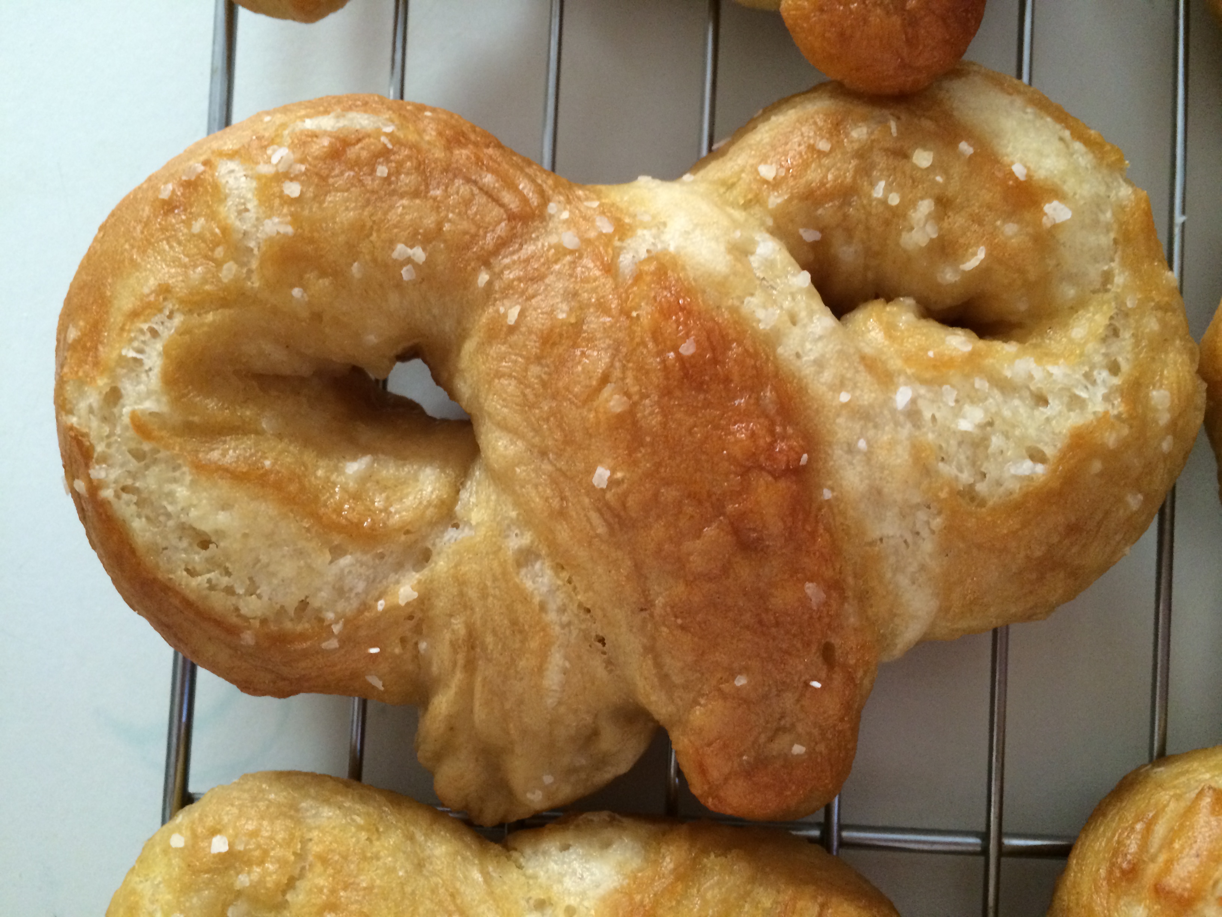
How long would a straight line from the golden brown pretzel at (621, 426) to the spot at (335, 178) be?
4.1 cm

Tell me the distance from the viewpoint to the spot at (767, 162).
17.6 cm

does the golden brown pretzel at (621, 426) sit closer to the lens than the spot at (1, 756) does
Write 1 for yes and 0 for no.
1

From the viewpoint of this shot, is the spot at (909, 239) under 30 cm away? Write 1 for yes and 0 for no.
1

